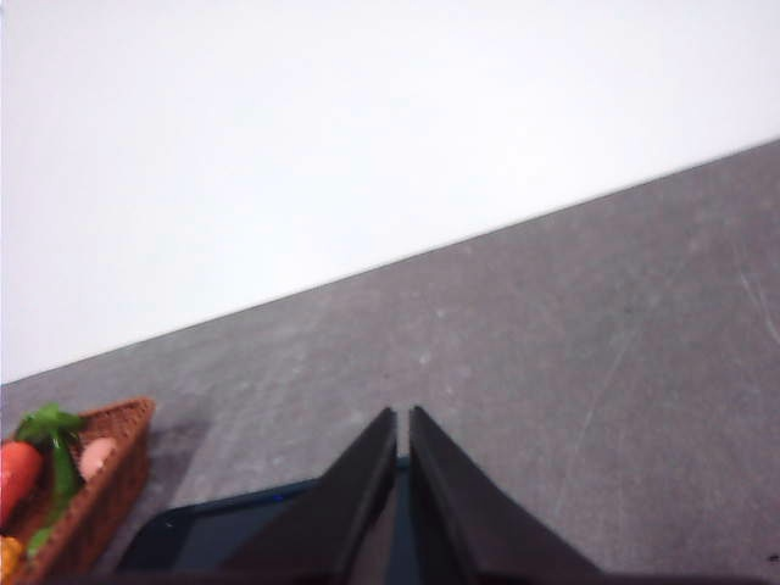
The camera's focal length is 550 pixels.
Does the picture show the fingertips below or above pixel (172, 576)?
above

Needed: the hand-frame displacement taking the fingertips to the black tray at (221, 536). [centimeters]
13 left; 24 down; 20 forward

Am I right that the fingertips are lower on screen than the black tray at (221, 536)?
no

